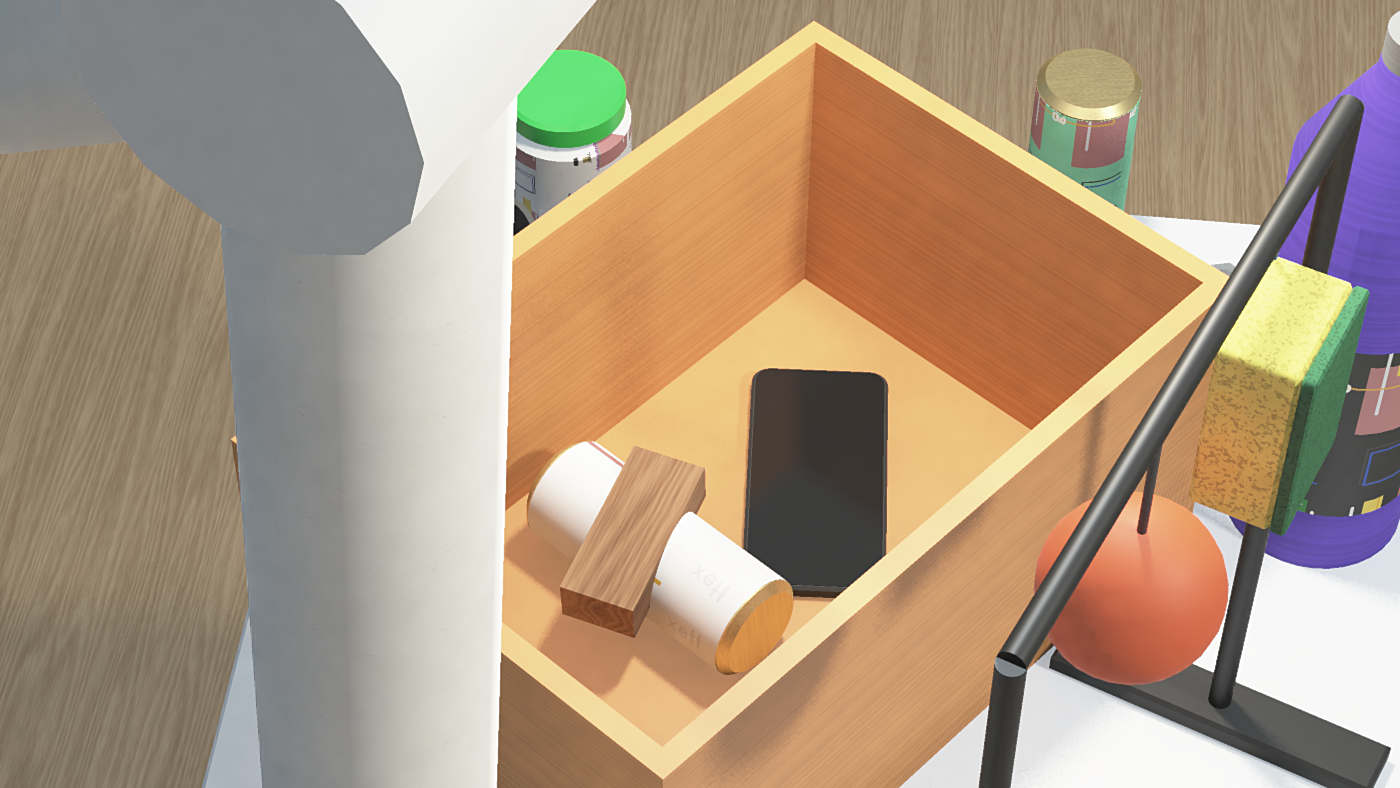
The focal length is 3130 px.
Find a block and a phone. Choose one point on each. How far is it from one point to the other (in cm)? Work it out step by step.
Block: at (630, 541), depth ≈ 147.1 cm
Phone: at (817, 476), depth ≈ 155.7 cm
Gap in the image plane ≈ 9.6 cm
Depth gap = 155.7 - 147.1 = 8.6 cm
Straight-line distance = √(gap in the image plane² + depth gap²) = √(9.6² + 8.6²) = 12.9 cm
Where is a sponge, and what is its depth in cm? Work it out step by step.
Pixel: (1277, 395)
Edges: (1231, 516), (1320, 272)
Size in the image = √((1320 - 1231)² + (516 - 272)²) = 260 px
Actual size ≈ 10.0 cm
Distance from the camera = focal length · actual size / size in the image = 3130 · 10.0 / 260 = 120.4 cm
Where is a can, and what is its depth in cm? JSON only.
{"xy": [691, 573], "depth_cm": 146.1}
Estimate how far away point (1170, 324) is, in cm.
141.1
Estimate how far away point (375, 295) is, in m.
0.786
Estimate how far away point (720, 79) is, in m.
2.825
